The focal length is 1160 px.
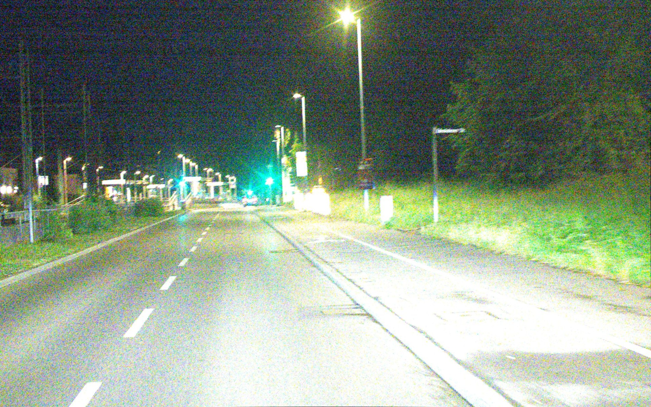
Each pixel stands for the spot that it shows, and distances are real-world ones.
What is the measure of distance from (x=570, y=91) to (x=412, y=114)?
37326 mm

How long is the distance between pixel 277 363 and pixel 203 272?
13.0 metres

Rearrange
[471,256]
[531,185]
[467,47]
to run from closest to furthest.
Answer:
1. [471,256]
2. [531,185]
3. [467,47]

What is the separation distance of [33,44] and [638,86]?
2124cm

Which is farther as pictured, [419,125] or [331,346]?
[419,125]

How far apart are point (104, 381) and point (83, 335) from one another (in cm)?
357

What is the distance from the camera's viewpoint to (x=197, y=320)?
14678 millimetres

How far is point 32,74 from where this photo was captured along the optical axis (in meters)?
35.7

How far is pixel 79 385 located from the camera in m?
9.74

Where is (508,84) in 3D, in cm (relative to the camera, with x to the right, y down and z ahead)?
(659, -407, 4144)

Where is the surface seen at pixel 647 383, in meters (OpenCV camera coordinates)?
(2.33, 1.32, 8.35)

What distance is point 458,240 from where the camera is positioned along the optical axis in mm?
28039

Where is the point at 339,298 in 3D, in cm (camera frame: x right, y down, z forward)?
(23, 144, 1699)

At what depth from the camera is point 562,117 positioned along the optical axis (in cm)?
3885

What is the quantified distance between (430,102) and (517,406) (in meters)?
67.0

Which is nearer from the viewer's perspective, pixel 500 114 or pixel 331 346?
pixel 331 346

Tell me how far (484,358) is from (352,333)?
3.05 m

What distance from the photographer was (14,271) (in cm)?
2308

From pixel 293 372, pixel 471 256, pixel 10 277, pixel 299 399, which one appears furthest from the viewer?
pixel 471 256

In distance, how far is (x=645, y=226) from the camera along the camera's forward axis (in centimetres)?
1938

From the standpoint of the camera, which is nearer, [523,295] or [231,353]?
[231,353]

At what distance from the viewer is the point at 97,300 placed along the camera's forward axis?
17716 mm

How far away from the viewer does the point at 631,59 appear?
39.2 metres
